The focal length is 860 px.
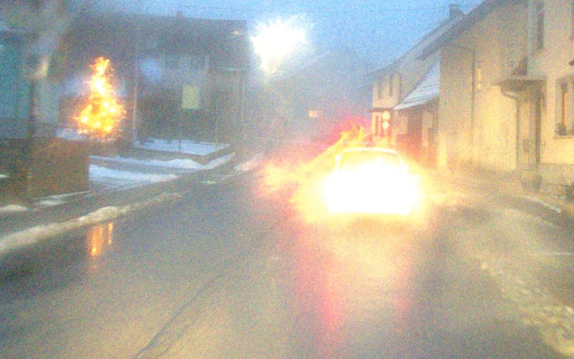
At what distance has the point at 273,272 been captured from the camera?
10167 millimetres

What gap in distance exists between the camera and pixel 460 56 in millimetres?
40197

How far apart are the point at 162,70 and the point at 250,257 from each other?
5527cm

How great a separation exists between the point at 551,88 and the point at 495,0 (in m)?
4.71

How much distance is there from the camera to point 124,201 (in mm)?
20651

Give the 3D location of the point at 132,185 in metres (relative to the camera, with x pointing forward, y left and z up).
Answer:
(26.07, 4.56, -0.16)

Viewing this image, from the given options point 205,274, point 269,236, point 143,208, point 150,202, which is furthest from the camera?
point 150,202

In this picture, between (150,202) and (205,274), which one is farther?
(150,202)

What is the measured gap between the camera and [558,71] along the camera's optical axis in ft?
82.3

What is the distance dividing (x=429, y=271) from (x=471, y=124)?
28.1 meters

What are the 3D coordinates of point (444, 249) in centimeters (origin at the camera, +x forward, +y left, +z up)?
(1239, -229, -98)

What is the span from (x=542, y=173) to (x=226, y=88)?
42.6 m

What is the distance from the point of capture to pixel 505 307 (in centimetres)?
827

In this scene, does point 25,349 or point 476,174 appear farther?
point 476,174

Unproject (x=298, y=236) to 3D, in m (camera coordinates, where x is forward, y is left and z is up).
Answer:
(14.23, -0.20, -0.88)

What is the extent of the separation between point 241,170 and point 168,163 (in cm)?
325

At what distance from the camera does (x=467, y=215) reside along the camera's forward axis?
62.4 ft

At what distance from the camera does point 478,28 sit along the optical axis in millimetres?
36263

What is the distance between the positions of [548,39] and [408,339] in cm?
2133

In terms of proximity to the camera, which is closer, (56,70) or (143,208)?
(56,70)

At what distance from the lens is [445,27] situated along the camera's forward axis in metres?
56.4

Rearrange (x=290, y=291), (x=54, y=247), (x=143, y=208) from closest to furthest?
1. (x=290, y=291)
2. (x=54, y=247)
3. (x=143, y=208)

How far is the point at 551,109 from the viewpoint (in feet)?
84.7
